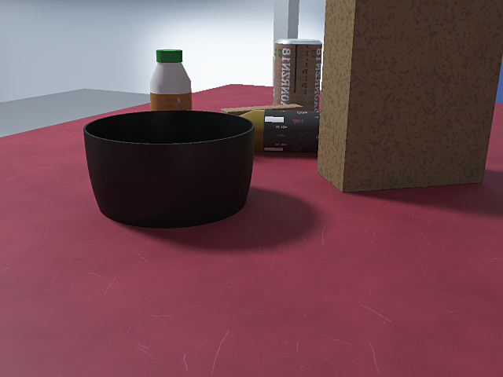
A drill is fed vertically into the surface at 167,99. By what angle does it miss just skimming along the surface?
About 0 deg

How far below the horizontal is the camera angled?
About 18 deg

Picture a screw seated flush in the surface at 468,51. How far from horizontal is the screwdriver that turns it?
About 0 deg

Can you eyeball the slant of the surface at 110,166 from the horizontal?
About 88 deg

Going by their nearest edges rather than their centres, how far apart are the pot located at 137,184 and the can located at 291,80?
About 0.252 metres

